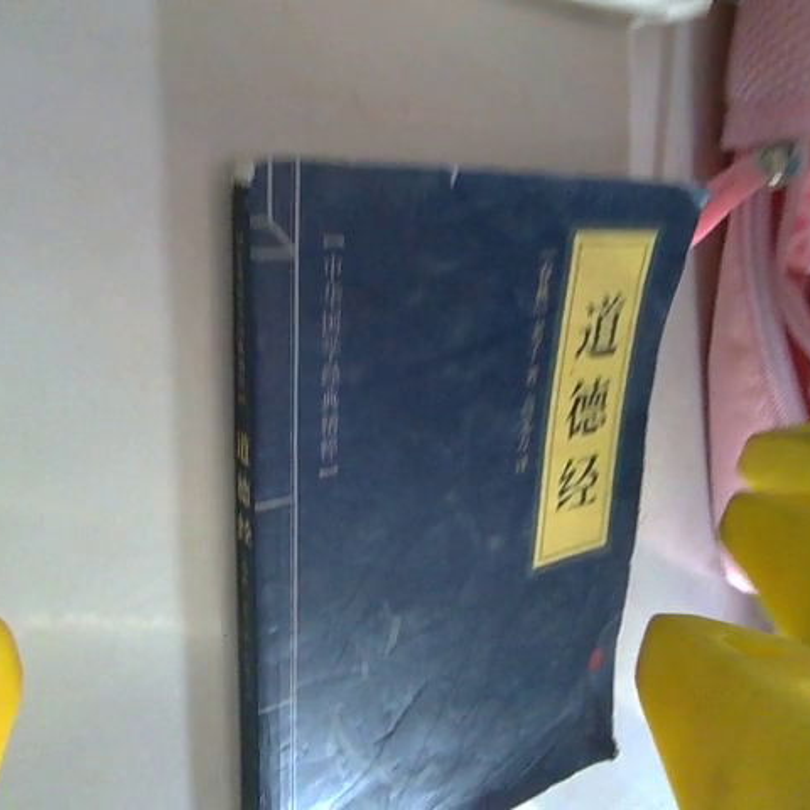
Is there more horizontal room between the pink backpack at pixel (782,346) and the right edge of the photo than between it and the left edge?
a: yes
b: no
b: no
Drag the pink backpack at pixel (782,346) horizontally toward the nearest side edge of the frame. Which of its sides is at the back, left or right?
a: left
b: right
a: left
